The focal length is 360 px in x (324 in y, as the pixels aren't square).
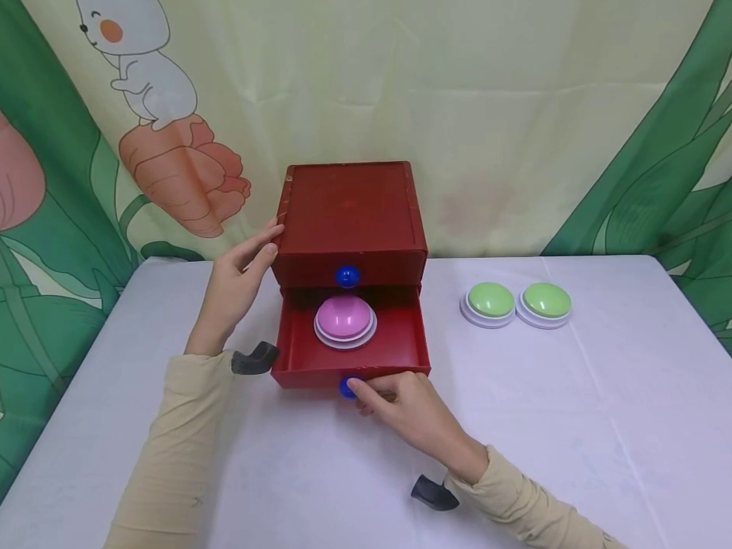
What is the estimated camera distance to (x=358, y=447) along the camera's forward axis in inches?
18.79

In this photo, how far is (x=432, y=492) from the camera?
37.8 centimetres

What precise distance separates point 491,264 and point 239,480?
559 millimetres

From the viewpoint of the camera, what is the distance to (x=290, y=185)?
511mm

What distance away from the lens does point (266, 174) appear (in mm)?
582

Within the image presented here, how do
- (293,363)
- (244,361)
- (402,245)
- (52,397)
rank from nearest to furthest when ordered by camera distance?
1. (244,361)
2. (402,245)
3. (293,363)
4. (52,397)

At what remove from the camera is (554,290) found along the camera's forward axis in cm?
60.8

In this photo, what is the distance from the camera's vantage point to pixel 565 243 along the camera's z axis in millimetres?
708

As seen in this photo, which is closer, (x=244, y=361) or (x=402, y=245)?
(x=244, y=361)

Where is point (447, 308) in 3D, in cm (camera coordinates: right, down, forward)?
(13.8, 6.3, 61.9)

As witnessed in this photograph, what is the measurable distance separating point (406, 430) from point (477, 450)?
7.0 centimetres

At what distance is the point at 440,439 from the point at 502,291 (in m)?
0.339

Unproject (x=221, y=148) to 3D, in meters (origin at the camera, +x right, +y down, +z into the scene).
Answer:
(-0.232, -0.223, 0.575)

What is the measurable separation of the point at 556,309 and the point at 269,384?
474mm

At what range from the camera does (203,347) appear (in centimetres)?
36.5

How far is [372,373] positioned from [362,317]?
9.2 centimetres

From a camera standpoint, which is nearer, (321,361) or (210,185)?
(321,361)

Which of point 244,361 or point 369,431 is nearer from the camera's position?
point 244,361

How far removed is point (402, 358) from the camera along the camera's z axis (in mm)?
500

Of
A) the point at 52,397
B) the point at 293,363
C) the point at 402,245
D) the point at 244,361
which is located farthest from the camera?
the point at 52,397

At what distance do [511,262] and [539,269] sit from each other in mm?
50

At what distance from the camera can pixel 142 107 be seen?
0.479m

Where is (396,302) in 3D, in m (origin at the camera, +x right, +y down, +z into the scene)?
(0.044, 0.046, 0.529)
